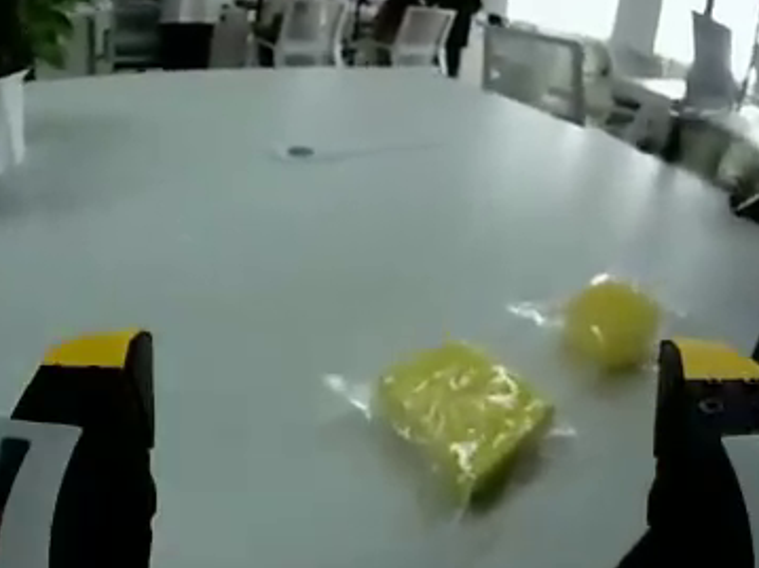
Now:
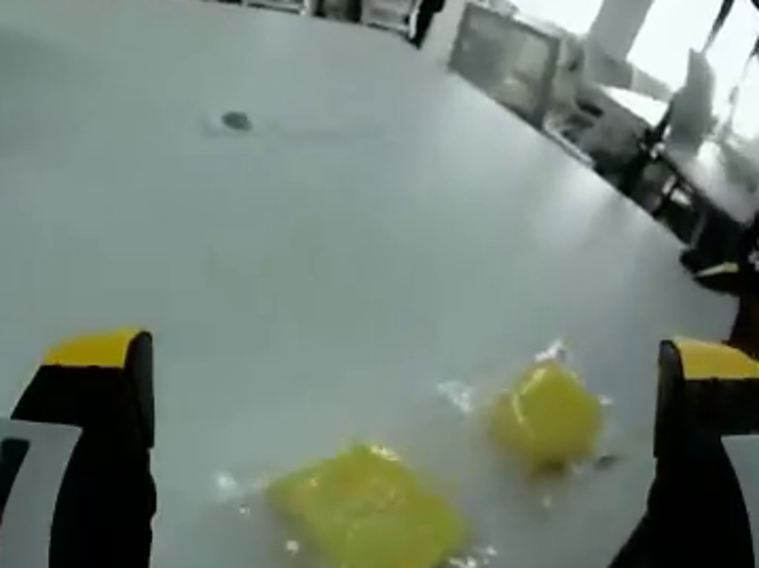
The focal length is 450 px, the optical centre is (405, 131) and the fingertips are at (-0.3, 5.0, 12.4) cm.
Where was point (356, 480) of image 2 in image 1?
[451, 367]
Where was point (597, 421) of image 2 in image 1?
[653, 320]
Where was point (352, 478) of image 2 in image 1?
[447, 365]
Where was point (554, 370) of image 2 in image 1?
[612, 283]
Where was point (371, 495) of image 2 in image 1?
[465, 379]
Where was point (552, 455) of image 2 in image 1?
[623, 359]
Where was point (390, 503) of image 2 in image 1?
[482, 385]
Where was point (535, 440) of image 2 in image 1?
[605, 342]
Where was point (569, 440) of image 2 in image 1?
[631, 335]
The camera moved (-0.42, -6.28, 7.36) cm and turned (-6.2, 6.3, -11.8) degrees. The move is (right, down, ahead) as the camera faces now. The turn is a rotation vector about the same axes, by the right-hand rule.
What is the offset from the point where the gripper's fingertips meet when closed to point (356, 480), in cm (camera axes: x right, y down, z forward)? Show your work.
Match in image 1: (451, 367)
Lens distortion: too large to triangulate
Depth ≈ 17.7 cm
Right of the camera ≈ -2.5 cm
Down from the camera ≈ 17.8 cm
Offset = (right, down, depth) - fingertips = (-2.5, 17.8, 17.7) - (-0.3, 5.0, 12.4) = (-2.2, 12.8, 5.3) cm
Would closing now pinch that exact spot? no
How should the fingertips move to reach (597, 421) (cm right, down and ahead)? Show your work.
Match in image 1: (653, 320)
Lens distortion: too large to triangulate
Depth ≈ 25.9 cm
Right of the camera ≈ 14.2 cm
Down from the camera ≈ 21.5 cm
Offset = (right, down, depth) - fingertips = (14.2, 21.5, 25.9) - (-0.3, 5.0, 12.4) = (14.5, 16.5, 13.5) cm
Would closing now pinch that exact spot? no
